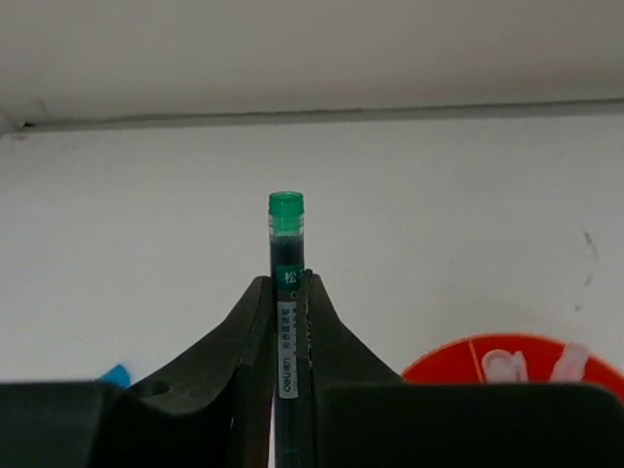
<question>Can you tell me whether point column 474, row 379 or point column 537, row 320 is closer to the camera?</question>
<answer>point column 474, row 379</answer>
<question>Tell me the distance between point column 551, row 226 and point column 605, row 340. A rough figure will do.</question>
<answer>about 9 cm</answer>
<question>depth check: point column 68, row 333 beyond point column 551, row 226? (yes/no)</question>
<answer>yes</answer>
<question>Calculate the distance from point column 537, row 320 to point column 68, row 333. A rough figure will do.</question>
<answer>about 44 cm</answer>
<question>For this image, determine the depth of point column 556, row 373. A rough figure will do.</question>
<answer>about 25 cm</answer>
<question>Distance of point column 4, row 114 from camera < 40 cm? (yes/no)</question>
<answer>no</answer>
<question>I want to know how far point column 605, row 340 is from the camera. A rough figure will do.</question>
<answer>about 34 cm</answer>
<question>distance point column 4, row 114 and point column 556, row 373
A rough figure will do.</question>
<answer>about 90 cm</answer>
